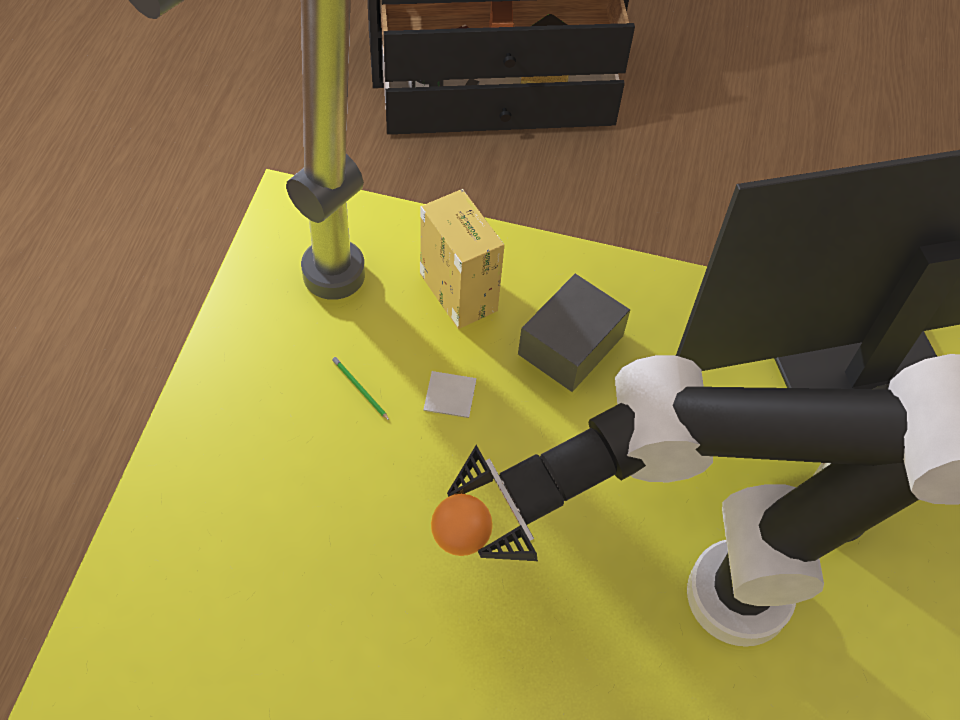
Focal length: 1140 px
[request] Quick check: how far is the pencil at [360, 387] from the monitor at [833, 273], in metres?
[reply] About 0.60 metres.
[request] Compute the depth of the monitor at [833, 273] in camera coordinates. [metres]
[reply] 1.31 metres or so.
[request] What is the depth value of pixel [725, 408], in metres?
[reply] That's 1.12 metres.
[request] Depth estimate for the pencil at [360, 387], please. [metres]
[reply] I'd say 1.48 metres.
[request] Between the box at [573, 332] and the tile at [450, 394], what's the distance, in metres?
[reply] Close to 0.18 metres.
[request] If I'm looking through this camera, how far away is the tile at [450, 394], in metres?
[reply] Depth: 1.49 metres.
